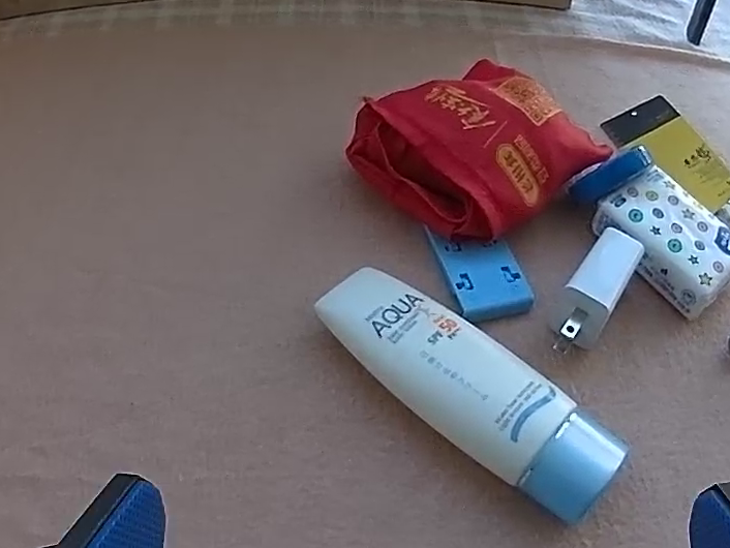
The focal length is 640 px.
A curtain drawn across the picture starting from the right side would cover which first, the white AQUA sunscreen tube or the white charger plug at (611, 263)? The white charger plug.
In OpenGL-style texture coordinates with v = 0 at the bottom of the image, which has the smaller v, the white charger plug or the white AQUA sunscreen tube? The white AQUA sunscreen tube.
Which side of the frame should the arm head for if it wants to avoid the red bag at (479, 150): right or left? Left.
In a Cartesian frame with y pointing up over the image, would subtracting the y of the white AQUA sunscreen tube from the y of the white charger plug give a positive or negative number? Positive.
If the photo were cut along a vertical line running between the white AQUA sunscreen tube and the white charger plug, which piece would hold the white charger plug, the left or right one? Right.
